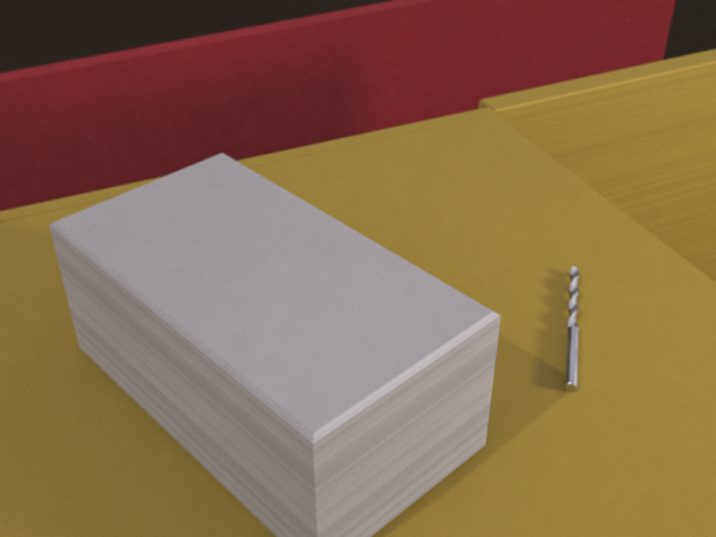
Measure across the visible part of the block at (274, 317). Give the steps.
Real span ~ 12.1 cm
Endpoints: (139, 187), (442, 478)
Apparent span = sqrt((442 - 139)**2 + (478 - 187)**2) = 420 px
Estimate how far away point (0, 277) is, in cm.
30.5
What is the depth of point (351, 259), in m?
0.230
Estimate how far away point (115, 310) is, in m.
0.234
